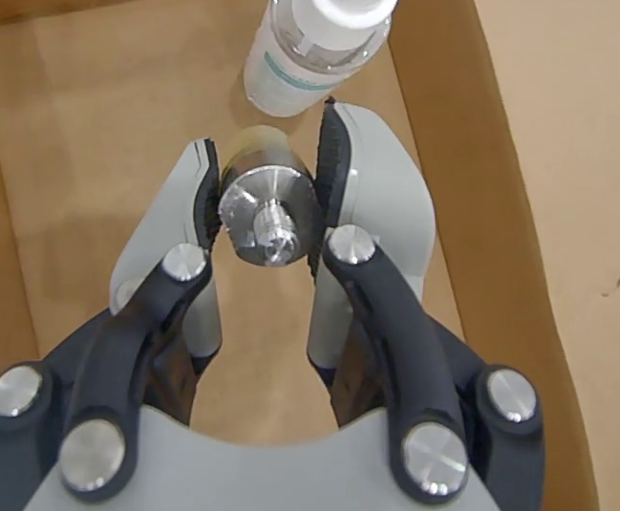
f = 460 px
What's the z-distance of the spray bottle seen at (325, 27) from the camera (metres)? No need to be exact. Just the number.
0.12
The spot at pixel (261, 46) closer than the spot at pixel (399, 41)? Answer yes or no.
Yes
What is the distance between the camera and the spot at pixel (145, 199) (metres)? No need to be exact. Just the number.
0.21
